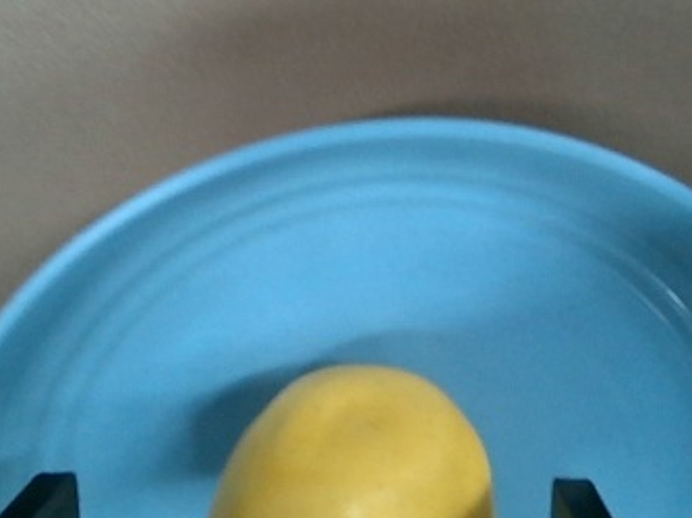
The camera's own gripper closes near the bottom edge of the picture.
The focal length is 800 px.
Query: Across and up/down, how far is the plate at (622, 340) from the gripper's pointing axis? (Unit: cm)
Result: Shift 6.5 cm right and 2.8 cm up.
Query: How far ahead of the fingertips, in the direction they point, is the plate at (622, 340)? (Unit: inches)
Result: Still 0.5 in.
